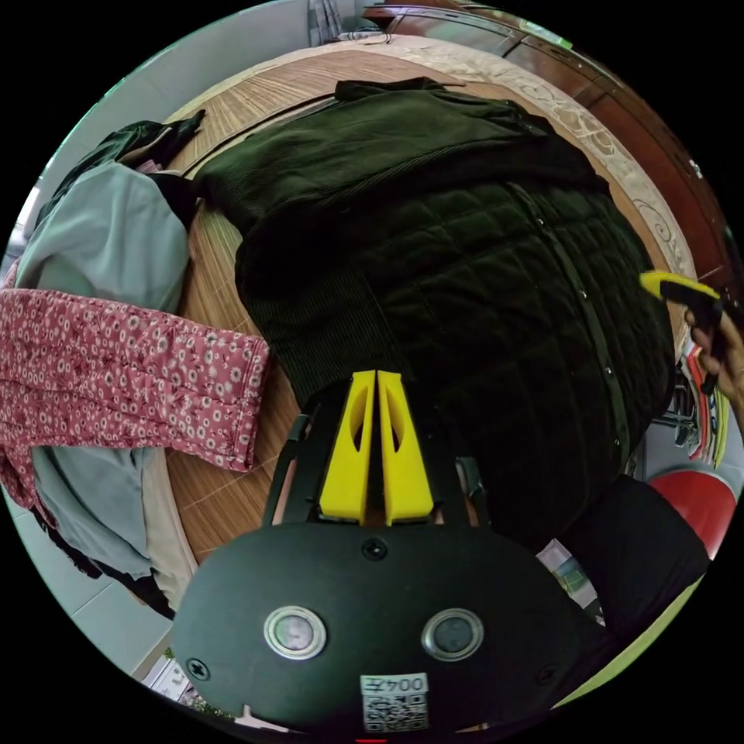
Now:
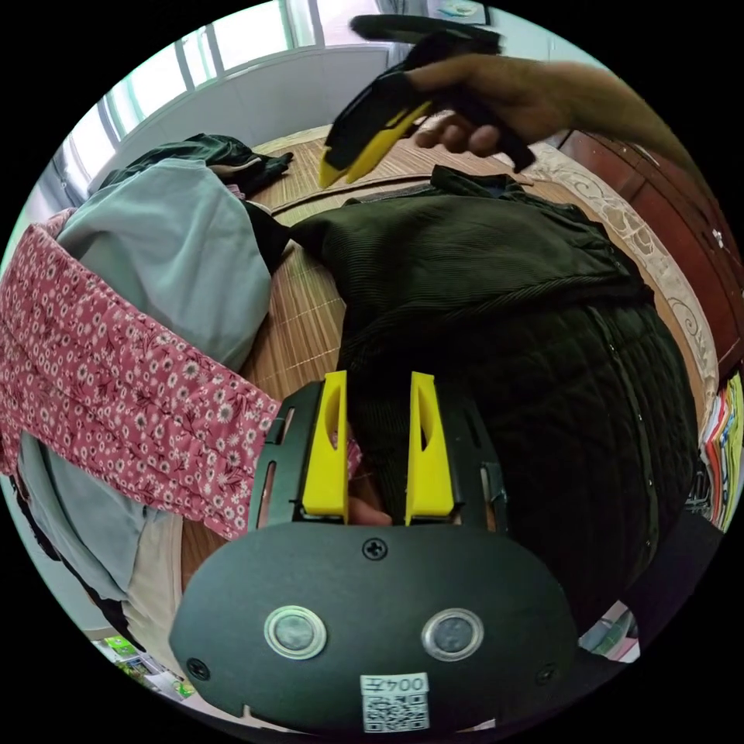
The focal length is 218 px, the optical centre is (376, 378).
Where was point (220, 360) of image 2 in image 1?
[156, 307]
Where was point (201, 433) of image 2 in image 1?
[150, 368]
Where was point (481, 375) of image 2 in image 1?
[371, 255]
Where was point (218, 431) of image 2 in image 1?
[160, 361]
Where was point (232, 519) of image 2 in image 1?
[186, 431]
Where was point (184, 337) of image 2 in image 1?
[125, 301]
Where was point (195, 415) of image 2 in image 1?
[143, 355]
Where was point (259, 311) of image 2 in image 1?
[180, 259]
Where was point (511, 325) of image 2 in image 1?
[406, 206]
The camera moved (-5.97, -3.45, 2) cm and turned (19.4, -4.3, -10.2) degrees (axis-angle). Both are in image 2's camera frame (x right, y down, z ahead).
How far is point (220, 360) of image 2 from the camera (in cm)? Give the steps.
In image 1: (156, 307)
Lens distortion: too large to triangulate
Depth by eye ~ 15.5 cm
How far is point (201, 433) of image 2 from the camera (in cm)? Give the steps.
In image 1: (150, 368)
Lens distortion: too large to triangulate
Depth by eye ~ 12.0 cm
